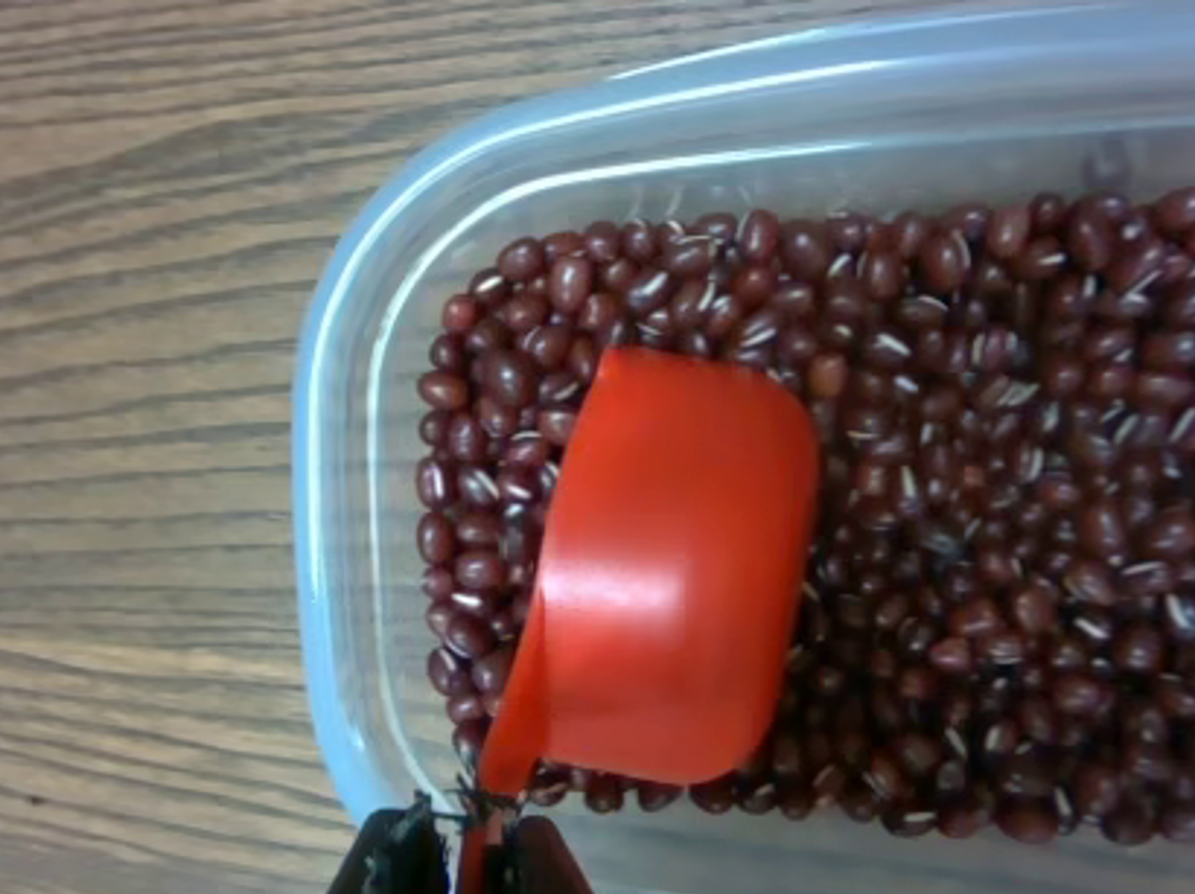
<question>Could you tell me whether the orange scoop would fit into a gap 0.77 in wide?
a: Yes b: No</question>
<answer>b</answer>
